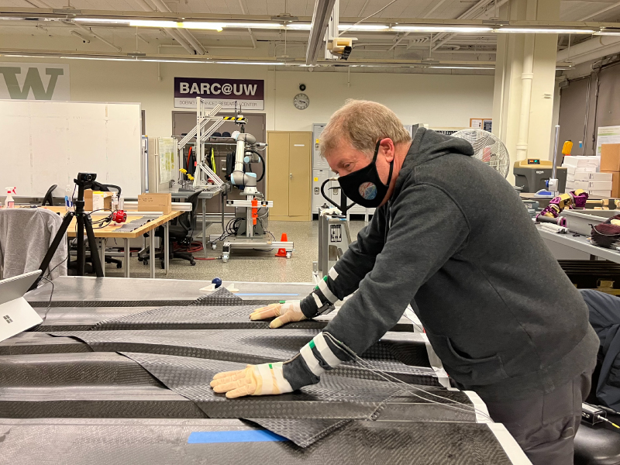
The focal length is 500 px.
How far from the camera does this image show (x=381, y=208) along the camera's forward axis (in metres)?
1.41

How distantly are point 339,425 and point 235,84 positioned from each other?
10201 mm

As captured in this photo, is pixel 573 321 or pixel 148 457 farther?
pixel 573 321

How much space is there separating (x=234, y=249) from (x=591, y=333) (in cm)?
604

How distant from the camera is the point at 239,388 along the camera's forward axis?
110cm

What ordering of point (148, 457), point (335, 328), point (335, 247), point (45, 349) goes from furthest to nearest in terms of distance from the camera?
point (335, 247)
point (45, 349)
point (335, 328)
point (148, 457)

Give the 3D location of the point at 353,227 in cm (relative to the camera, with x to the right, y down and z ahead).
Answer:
(82, -9, 941)

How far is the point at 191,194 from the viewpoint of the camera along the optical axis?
6239 millimetres

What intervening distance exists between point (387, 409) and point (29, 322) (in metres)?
1.15

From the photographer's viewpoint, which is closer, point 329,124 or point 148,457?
point 148,457

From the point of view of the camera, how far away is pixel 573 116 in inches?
411

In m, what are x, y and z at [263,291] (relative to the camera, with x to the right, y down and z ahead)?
(-0.19, 0.24, 2.06)

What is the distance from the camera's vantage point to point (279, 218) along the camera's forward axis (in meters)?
10.7

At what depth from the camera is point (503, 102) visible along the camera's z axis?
7.39 m

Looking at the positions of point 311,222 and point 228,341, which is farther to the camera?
point 311,222

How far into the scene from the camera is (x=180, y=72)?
33.8ft

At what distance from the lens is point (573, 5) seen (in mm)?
7692

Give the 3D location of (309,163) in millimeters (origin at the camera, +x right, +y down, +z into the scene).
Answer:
(-9, -1462, 10516)

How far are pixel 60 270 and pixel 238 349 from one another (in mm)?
2074

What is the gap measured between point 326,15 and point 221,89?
747cm

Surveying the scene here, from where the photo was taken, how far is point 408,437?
976 mm

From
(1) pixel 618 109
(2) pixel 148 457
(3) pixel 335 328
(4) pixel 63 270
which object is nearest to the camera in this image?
(2) pixel 148 457

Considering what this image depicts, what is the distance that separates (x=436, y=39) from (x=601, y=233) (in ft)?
25.0
